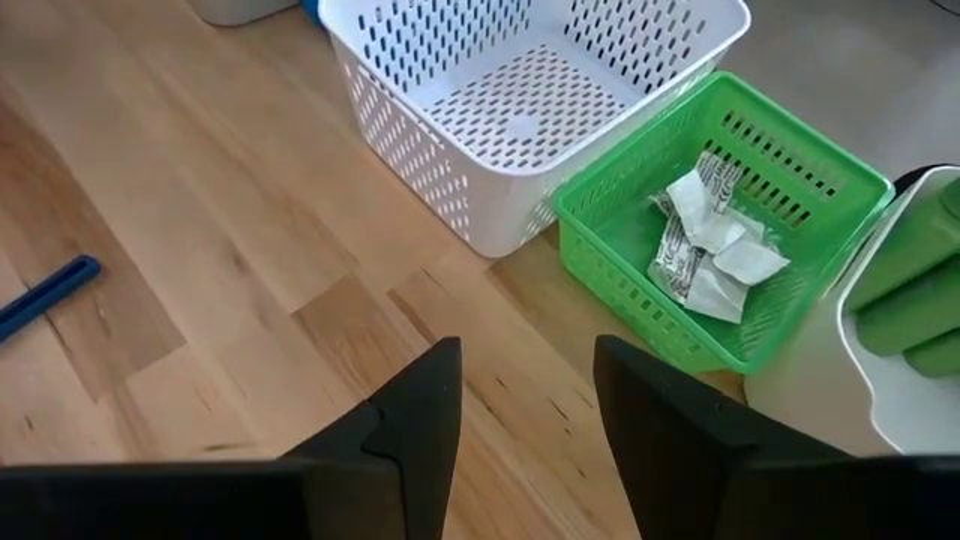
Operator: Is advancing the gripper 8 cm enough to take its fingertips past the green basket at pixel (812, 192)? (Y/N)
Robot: N
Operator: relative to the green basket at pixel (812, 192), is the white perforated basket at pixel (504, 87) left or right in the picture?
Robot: left
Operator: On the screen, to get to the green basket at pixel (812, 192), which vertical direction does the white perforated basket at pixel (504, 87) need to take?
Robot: down
